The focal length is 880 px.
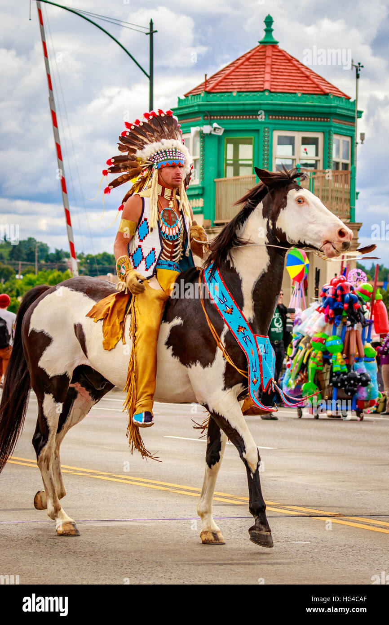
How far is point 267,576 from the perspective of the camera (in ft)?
18.2

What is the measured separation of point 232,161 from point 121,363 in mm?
24855

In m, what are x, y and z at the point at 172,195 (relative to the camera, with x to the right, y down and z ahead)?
(-0.18, -0.95, 7.14)

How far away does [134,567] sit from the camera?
5.78 m

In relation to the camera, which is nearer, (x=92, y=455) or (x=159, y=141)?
(x=159, y=141)

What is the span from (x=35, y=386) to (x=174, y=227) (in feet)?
5.89

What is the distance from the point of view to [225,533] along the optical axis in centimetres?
688

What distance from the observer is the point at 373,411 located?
738 inches

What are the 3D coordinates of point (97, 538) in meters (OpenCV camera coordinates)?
(-0.74, 1.71, 6.70)

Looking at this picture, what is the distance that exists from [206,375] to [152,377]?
467 mm

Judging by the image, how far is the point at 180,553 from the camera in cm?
620

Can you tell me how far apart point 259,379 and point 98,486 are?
11.2 feet

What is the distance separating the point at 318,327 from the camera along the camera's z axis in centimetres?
1708

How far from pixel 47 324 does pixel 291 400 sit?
6.96ft

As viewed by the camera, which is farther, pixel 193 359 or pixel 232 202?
pixel 232 202

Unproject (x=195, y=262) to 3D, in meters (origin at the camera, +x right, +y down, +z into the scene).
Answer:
(0.01, -0.41, 7.31)

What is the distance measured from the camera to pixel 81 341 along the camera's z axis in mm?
7305

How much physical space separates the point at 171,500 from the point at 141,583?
3.04 m

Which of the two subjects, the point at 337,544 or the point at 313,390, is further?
the point at 313,390

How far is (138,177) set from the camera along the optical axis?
7.43 m

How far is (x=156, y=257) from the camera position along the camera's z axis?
22.8 feet
